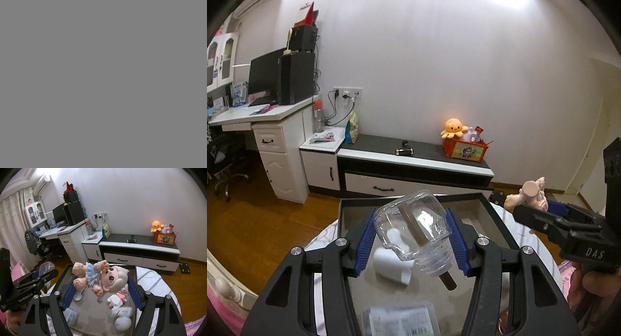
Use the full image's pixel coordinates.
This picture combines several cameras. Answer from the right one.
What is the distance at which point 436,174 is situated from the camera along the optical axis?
3.632 ft

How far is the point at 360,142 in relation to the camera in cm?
113.9

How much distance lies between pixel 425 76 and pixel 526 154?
53.78 inches

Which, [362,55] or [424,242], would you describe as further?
[362,55]

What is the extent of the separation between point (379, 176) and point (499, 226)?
35.57 inches

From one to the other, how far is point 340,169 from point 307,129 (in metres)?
0.412

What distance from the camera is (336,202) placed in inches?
44.93

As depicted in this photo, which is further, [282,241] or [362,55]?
[362,55]

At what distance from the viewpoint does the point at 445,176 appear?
1.118 meters

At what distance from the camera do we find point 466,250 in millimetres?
71

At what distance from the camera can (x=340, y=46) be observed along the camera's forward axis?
2.760ft

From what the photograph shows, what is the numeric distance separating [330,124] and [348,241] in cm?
134.4

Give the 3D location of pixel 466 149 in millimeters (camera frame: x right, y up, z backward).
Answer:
(427, 155, -1158)

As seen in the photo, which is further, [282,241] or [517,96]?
[517,96]

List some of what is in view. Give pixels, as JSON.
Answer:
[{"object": "labelled packet", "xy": [400, 321]}]

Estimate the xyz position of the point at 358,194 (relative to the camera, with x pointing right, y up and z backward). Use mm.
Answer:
(-398, -191, -1169)

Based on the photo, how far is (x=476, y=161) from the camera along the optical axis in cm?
122.2

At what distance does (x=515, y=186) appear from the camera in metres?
1.702
